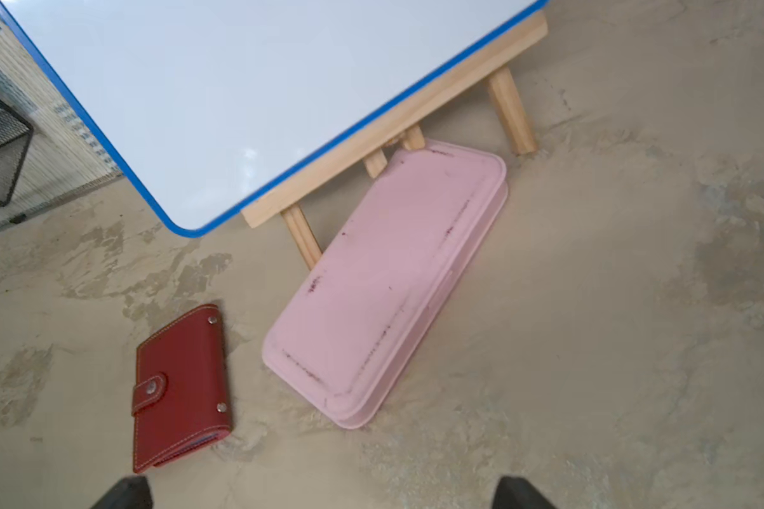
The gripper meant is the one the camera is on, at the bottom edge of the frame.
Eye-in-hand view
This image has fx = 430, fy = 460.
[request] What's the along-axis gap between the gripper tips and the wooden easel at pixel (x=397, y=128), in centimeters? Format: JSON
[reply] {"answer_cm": 22.3}
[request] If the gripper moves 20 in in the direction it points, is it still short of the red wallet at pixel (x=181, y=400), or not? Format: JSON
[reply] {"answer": false}
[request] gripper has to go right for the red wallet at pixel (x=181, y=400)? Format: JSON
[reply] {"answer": false}
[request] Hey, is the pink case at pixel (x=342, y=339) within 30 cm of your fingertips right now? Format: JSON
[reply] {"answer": true}
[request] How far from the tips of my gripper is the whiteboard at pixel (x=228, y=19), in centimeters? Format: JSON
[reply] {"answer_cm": 25.1}
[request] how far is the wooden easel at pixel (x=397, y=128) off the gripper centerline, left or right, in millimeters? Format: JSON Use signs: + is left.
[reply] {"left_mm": -48}
